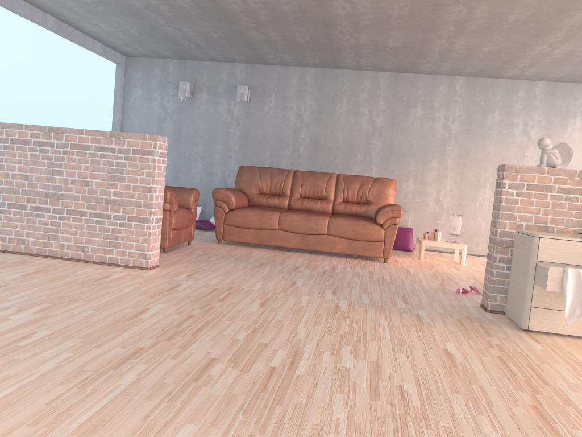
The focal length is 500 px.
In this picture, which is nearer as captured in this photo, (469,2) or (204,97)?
(469,2)

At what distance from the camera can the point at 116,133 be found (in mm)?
3942

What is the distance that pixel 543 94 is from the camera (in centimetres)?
685

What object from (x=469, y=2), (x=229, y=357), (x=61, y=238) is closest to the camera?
(x=229, y=357)

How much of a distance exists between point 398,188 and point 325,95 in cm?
169

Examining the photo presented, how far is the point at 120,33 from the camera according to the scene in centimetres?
642

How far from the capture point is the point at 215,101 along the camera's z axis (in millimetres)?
7549

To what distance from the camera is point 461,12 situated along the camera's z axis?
4.59 meters

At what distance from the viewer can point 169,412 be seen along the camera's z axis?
5.46 feet

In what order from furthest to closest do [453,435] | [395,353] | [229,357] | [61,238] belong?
[61,238] > [395,353] > [229,357] > [453,435]

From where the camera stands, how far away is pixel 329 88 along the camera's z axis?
23.9 feet

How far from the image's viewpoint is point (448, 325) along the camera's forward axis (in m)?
3.12

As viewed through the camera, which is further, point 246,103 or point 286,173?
point 246,103

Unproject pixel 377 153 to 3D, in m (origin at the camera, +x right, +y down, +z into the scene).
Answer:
(1.24, -0.93, 7.23)

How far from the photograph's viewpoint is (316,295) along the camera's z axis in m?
3.64

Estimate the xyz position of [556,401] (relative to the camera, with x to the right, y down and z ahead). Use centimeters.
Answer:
(109, 75, 206)

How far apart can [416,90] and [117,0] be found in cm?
406

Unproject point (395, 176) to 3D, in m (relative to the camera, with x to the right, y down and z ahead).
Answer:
(1.50, -0.61, 7.21)

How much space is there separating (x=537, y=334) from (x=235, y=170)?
17.2 ft

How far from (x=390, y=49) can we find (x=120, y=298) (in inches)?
175

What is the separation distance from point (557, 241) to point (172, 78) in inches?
241

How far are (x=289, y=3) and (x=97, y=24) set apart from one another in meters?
2.70
